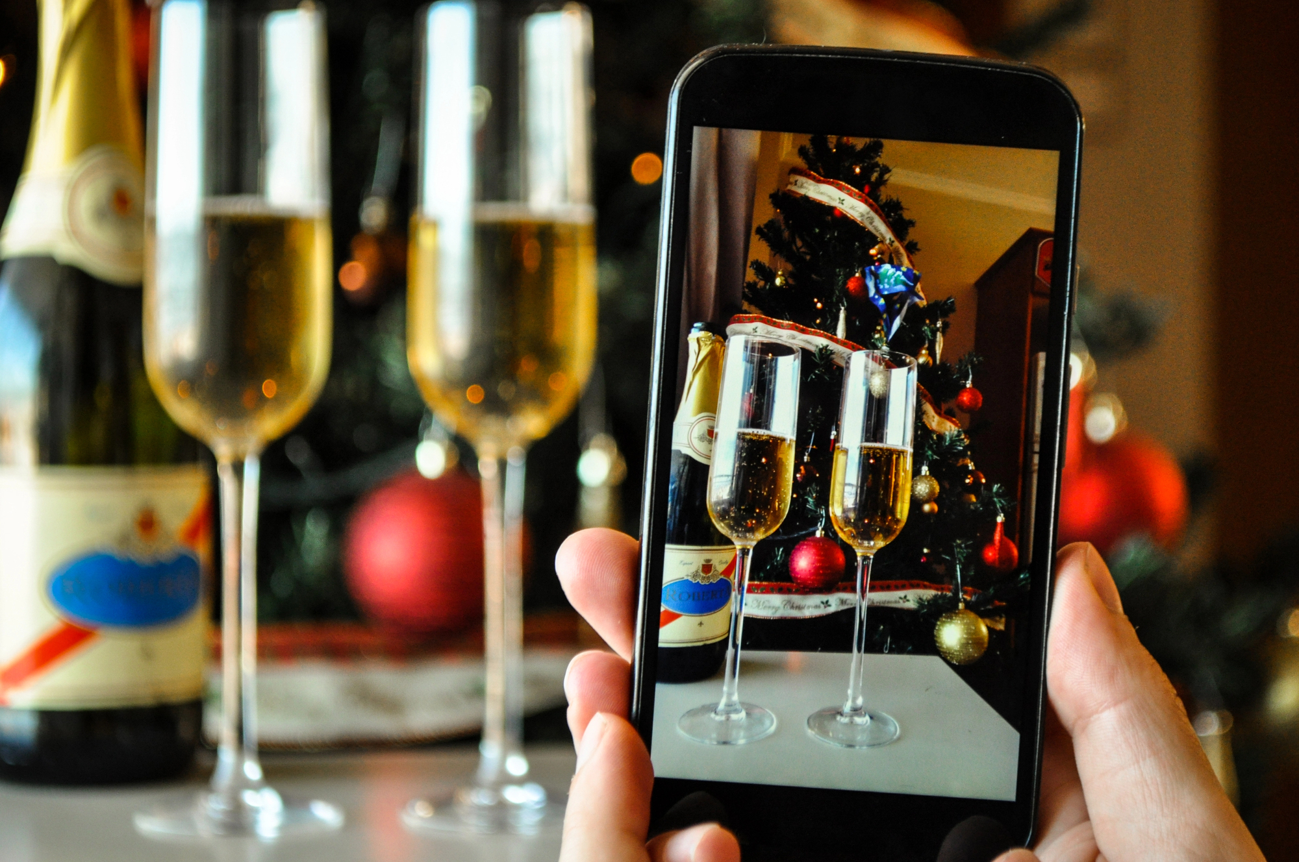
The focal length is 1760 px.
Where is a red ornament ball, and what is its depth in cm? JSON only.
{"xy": [417, 553], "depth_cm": 74.4}
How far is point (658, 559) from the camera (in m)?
0.420
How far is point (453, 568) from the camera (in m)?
0.750
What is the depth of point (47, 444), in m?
0.616
